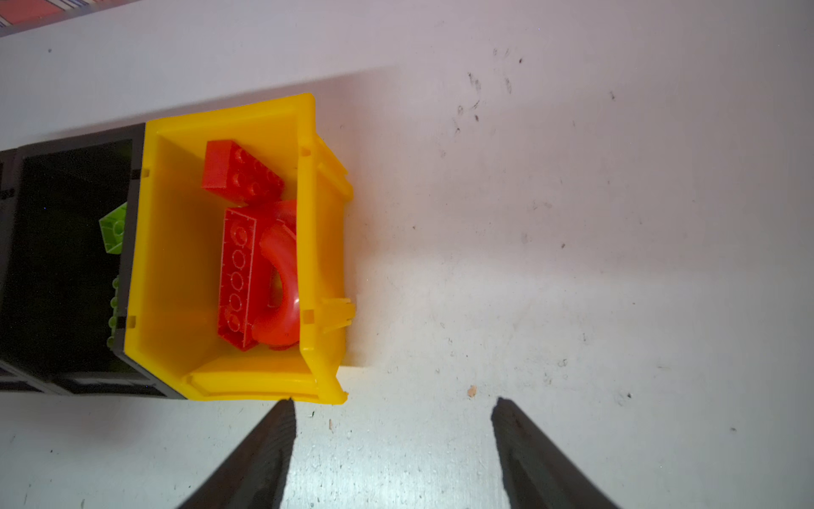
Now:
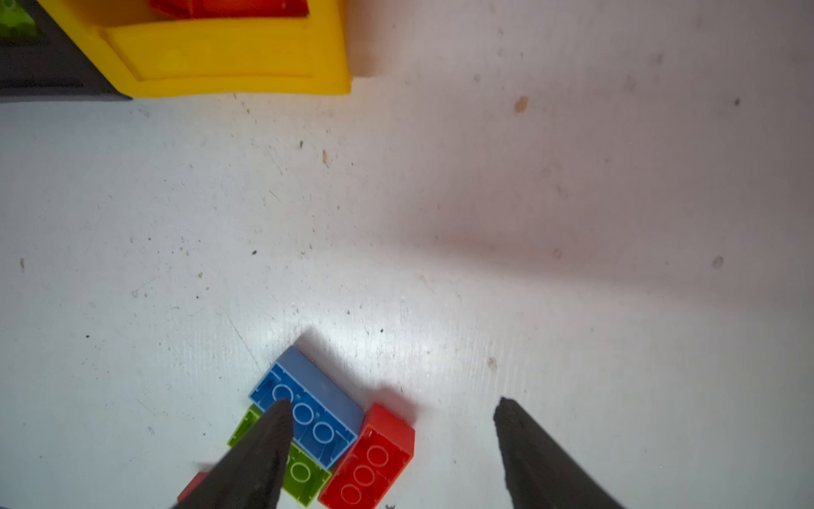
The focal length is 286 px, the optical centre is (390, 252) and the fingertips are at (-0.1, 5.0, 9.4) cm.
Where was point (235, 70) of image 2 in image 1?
[268, 391]
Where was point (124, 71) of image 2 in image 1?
[196, 392]
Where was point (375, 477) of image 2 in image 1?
out of view
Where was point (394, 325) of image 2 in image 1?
out of view
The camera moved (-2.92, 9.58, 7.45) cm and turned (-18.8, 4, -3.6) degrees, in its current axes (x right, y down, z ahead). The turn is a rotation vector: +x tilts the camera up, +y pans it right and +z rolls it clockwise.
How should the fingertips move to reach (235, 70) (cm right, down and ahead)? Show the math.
Match in image 1: (268, 391)
Lens distortion: small, but non-square pixels can throw off triangulation
Depth by eye: about 13.2 cm
Right of the camera: about -7.2 cm
Down from the camera: about -7.9 cm
Offset = (right, down, depth) - fingertips = (-7.2, -7.9, 13.2) - (-0.1, 5.0, 9.4) = (-7.1, -12.9, 3.8) cm
Is that point where the fingertips would close? no
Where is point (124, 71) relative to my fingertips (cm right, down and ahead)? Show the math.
Match in image 1: (196, 392)
Lens distortion: small, but non-square pixels can throw off triangulation
Depth by eye: about 13.5 cm
Right of the camera: about -12.6 cm
Down from the camera: about -8.1 cm
Offset = (right, down, depth) - fingertips = (-12.6, -8.1, 13.5) - (-0.1, 5.0, 9.4) = (-12.5, -13.1, 4.1) cm
Is that point where the fingertips would close? no
